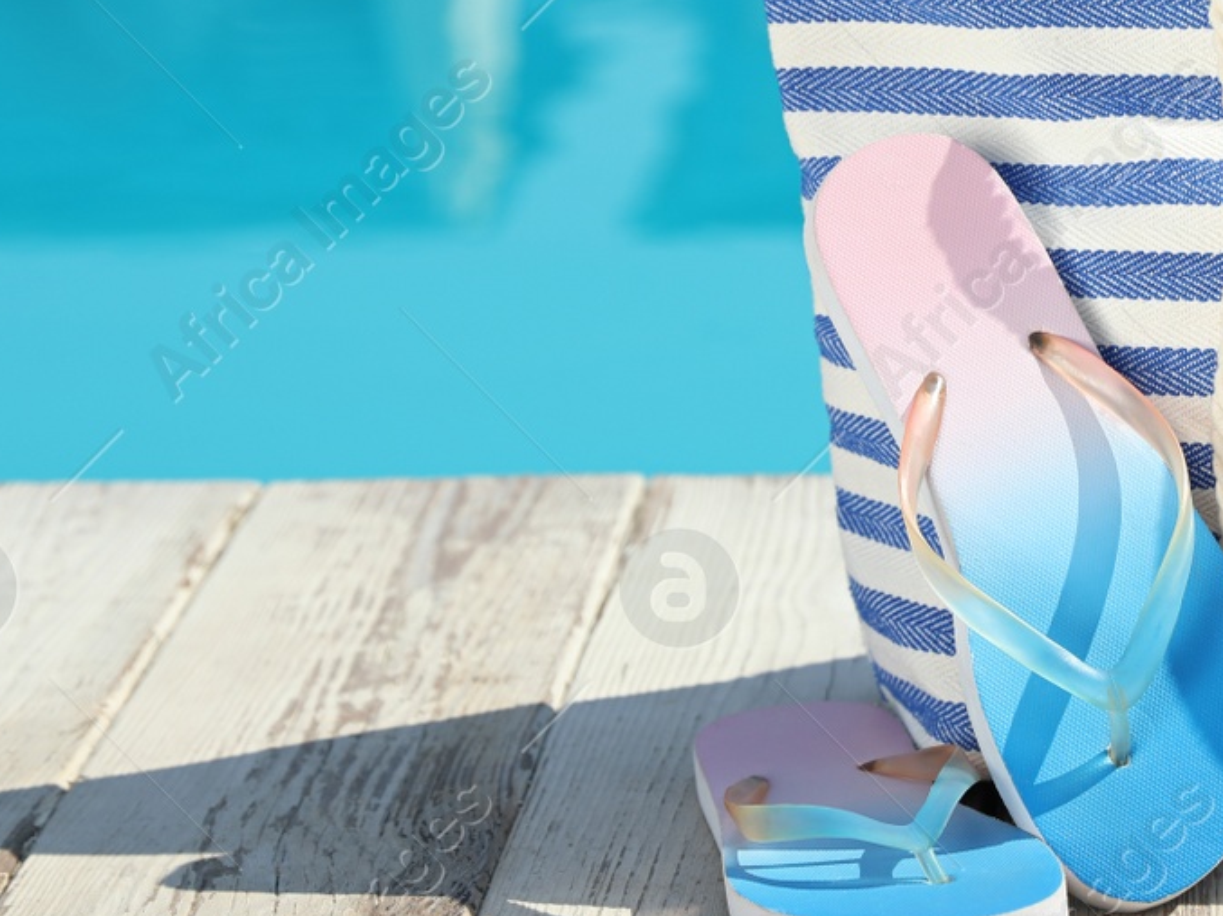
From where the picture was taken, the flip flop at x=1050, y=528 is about 1.11 meters away.
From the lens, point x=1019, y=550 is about 1.11 meters away.
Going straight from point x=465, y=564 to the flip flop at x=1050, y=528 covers 0.32 meters.
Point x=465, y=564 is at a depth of 1.35 meters.
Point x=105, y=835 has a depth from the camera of 1.15 meters.
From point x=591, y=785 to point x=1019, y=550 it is 0.18 meters.
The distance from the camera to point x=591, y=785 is 1.19 meters.
